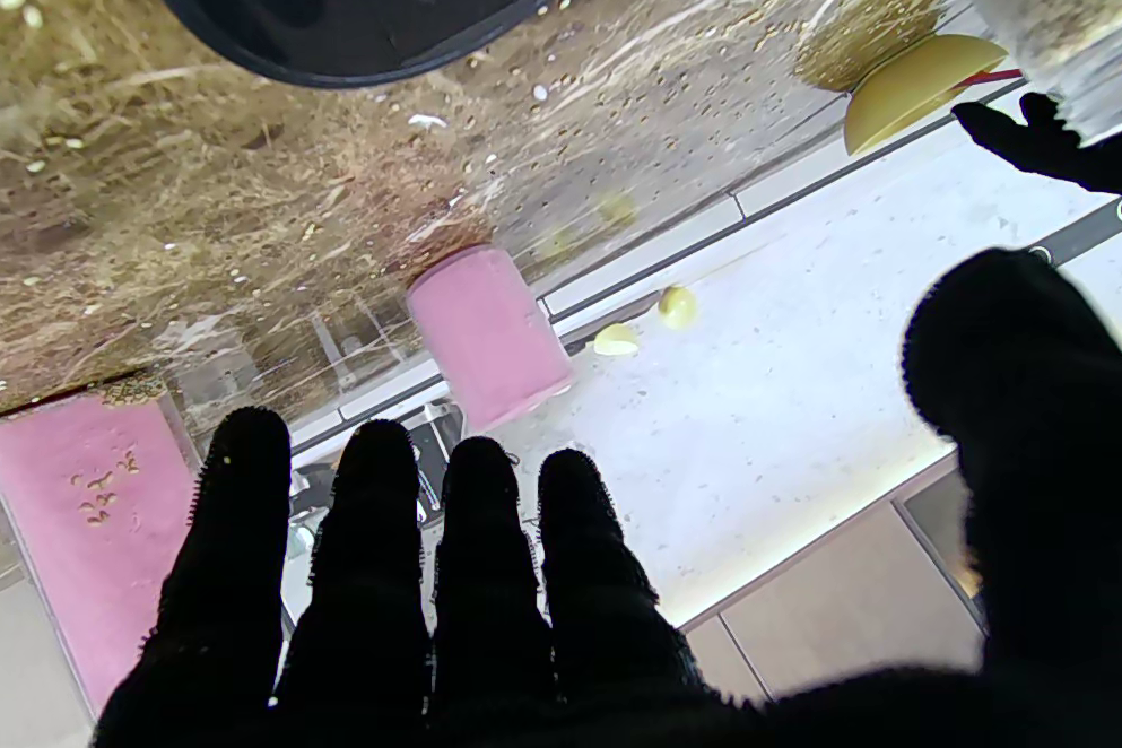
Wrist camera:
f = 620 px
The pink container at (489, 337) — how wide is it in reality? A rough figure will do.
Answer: About 5 cm.
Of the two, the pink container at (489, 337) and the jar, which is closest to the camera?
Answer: The jar.
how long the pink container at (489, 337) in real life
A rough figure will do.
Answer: About 8 cm.
